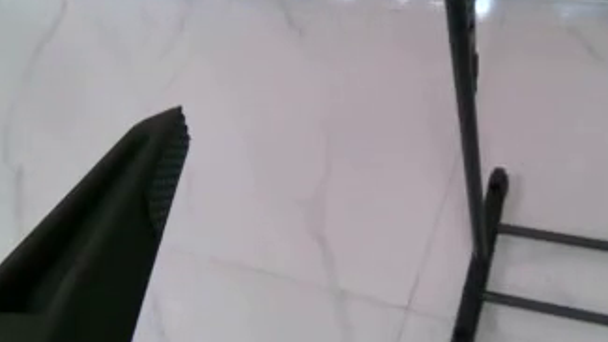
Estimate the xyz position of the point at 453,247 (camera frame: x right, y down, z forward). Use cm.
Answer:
(29.6, 15.0, 117.1)

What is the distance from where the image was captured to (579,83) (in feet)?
4.325

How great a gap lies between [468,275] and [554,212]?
0.229 meters

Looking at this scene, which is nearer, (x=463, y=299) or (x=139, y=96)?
(x=463, y=299)

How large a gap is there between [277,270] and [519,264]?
473 millimetres

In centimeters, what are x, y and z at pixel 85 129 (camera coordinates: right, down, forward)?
(-55.4, -10.8, 163.5)

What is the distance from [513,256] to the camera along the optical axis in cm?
112.3

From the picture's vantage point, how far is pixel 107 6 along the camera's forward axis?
193.5 centimetres

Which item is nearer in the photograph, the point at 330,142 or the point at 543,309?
the point at 543,309

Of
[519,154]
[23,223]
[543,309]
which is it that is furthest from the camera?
[23,223]

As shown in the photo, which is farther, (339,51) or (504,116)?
(339,51)

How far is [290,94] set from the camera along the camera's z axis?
152.9 centimetres

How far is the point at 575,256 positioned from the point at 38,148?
131.5cm

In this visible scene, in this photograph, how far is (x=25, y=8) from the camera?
2.039 meters

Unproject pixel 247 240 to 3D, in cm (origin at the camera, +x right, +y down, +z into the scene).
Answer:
(-11.0, 14.5, 131.0)

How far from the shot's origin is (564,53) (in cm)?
138.0

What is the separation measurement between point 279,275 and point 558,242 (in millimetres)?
545

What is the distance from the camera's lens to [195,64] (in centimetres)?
168.2

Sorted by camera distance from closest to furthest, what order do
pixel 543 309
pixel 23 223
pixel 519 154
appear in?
pixel 543 309, pixel 519 154, pixel 23 223

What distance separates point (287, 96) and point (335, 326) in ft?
2.025

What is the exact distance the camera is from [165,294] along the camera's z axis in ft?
4.188

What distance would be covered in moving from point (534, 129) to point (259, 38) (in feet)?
2.589

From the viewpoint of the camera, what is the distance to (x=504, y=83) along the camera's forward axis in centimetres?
137.6
